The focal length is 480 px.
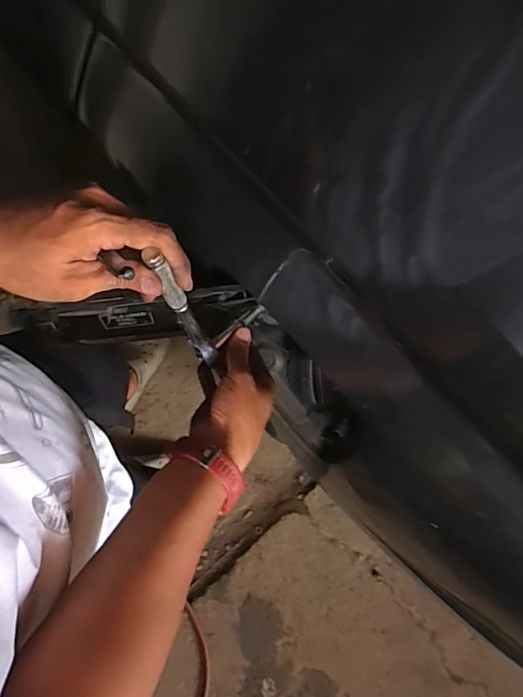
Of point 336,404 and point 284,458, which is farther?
point 284,458

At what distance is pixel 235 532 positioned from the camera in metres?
1.35

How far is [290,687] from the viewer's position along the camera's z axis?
126.7cm

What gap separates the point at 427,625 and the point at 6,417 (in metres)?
1.33

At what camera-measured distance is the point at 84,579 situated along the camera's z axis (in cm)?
35.3

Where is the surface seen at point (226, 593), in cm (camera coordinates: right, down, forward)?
(-9.6, 66.9, 130.9)

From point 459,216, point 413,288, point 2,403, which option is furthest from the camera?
point 413,288

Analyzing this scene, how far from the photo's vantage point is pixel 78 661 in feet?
0.99

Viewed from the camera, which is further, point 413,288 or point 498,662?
point 498,662

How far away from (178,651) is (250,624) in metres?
0.20

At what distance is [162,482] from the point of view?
16.08 inches

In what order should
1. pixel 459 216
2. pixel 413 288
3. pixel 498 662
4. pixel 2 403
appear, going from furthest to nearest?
pixel 498 662
pixel 413 288
pixel 459 216
pixel 2 403

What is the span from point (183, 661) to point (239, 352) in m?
1.14

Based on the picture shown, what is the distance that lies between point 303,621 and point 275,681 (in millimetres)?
164

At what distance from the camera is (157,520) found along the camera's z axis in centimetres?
38.0

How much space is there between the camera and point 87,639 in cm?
31.5

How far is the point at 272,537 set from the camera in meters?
1.35

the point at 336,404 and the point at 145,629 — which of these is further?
the point at 336,404

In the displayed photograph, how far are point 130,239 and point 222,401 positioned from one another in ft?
0.58

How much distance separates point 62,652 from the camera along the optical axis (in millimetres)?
308

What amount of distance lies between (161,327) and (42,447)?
0.22 metres

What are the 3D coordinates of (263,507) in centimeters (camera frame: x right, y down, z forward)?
(0.6, 45.8, 137.8)

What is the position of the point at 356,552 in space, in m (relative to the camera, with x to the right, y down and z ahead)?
(0.266, 0.572, 1.342)
